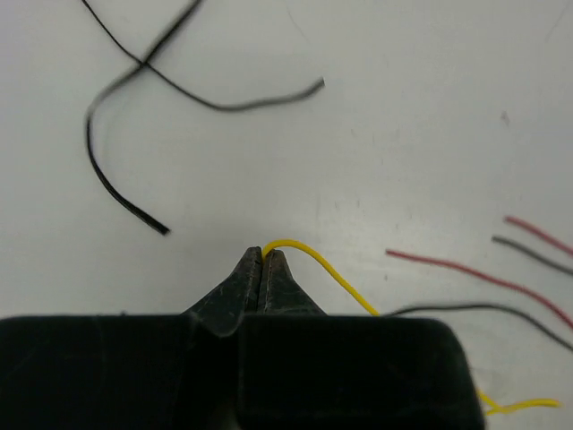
Is the point at (25,338) located more distant from the camera compared to the point at (202,160)? Reply YES or NO. NO
If I'm looking through this camera, how far away is the point at (326,81)? roughly 30.6cm
What is the true 3D distance from the point at (142,168) to the point at (428,87)? roughly 25.8cm
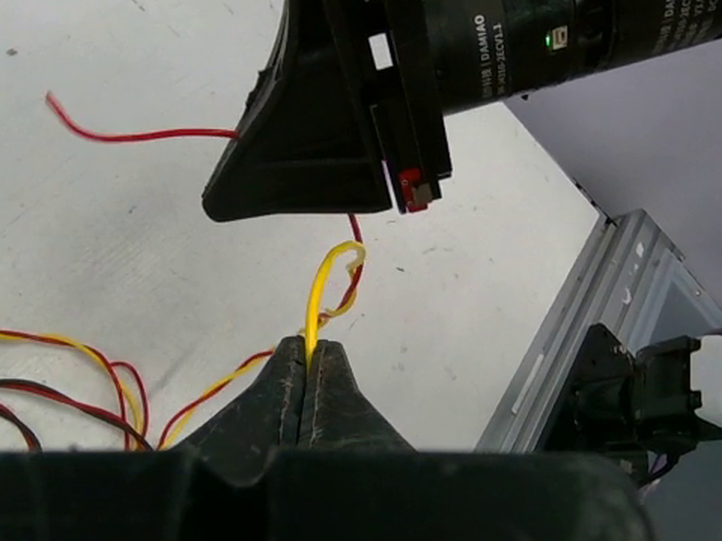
Is the point at (87,244) located more distant from the camera compared to the point at (309,248)? Reply YES or NO. NO
If I'm looking through this camera, how far away is the point at (707,508)? roughly 64.7cm
What is the true 3D distance from the point at (142,146) to the point at (309,248)? roughly 15.3cm
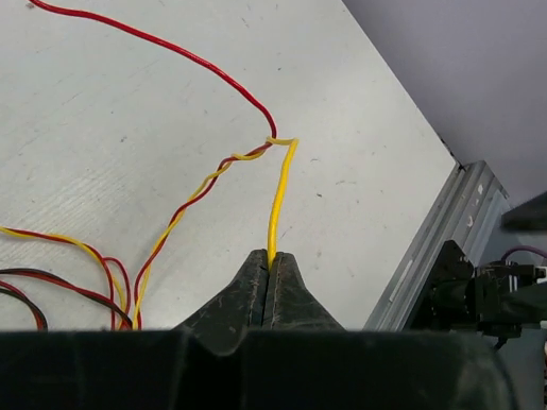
Is the point at (296,228) located more distant from the camera compared to the point at (120,212)? Reply YES or NO. YES
If I'm looking through this camera, how far away is the point at (415,366)? roughly 3.2cm
What is the true 3D distance from the point at (319,43) to the point at (373,302)? roughly 35.7cm
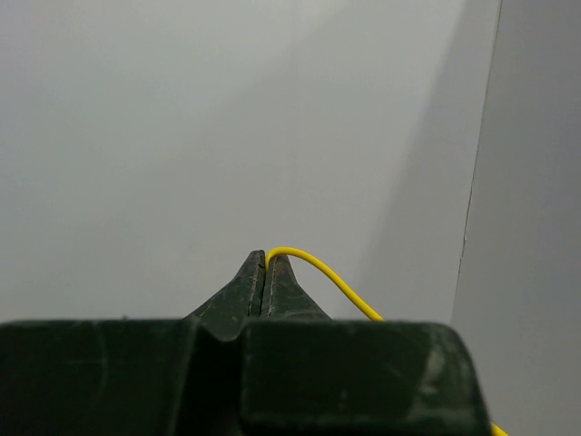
Is the point at (77,195) located more distant from the camera compared to the point at (440,288)? Reply YES or NO. NO
If I'm looking through this camera, how far away is the point at (122,105)? roughly 24.9cm
What is the true 3D distance from the point at (440,288) to the point at (452,419)? roughly 52.1cm
